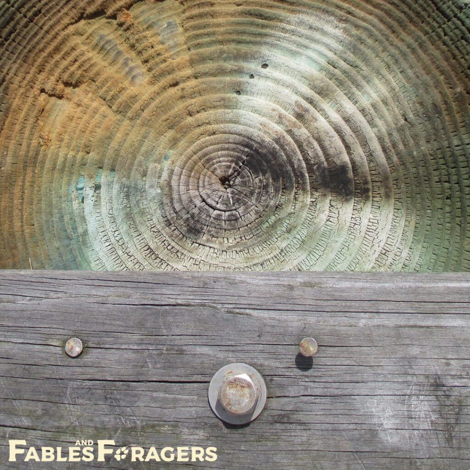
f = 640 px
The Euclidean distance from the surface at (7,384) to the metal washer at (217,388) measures 5 inches.
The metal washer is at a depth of 15 inches.
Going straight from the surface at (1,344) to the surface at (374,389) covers 9 inches.
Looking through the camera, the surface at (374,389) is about 15 inches away.
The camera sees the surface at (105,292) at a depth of 15 inches.
